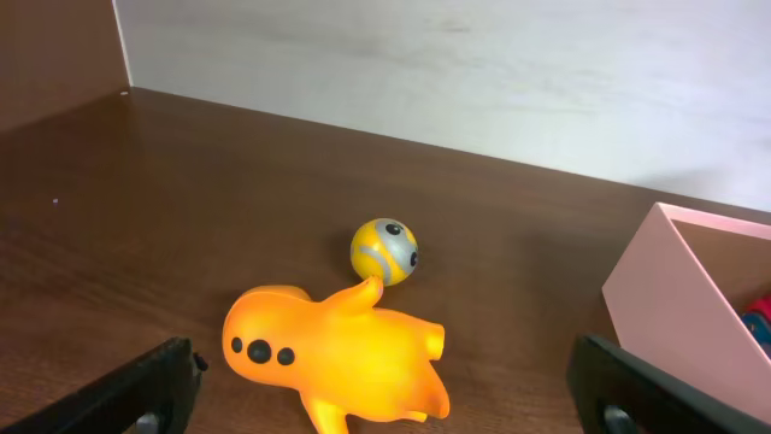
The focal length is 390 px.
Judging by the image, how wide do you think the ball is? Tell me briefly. About 2.1 inches across.
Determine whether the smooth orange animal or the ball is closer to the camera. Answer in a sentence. The smooth orange animal is closer to the camera.
